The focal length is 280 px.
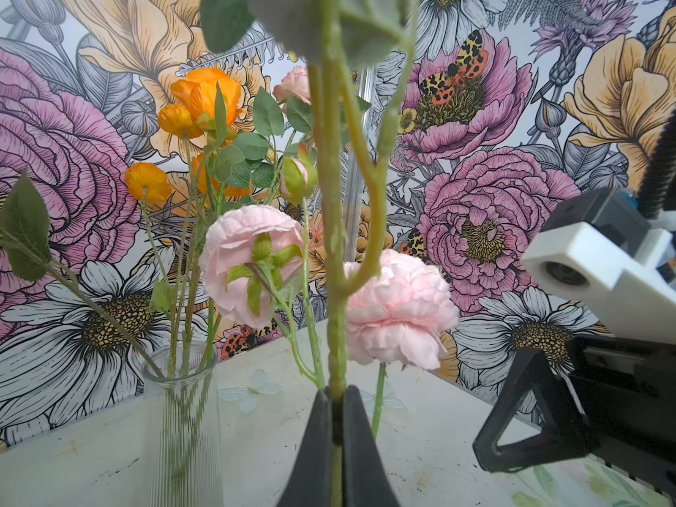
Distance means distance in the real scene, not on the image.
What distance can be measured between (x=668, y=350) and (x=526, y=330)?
1.750 ft

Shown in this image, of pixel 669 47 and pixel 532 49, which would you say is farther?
pixel 532 49

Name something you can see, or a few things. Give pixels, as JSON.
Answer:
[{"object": "clear ribbed glass vase", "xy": [181, 417]}]

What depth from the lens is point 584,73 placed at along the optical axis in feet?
1.667

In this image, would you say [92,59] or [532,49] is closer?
[92,59]

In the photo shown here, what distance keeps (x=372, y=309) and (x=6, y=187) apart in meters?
0.500

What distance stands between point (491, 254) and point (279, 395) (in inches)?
20.79

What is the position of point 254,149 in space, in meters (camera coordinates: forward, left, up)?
(0.331, 0.099, 0.115)

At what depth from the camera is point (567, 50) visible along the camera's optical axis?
0.519 meters

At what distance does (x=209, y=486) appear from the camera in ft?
1.036

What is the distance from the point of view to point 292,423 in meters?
0.489

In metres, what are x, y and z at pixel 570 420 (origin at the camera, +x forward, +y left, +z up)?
(0.191, -0.153, -0.102)

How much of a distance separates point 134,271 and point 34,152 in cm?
19.9

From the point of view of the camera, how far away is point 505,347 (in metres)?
0.642

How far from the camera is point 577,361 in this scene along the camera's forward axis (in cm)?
19.1

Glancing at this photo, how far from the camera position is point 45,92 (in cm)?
36.6

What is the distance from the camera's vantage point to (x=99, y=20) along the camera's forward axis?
389mm

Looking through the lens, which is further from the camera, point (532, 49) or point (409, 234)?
point (409, 234)
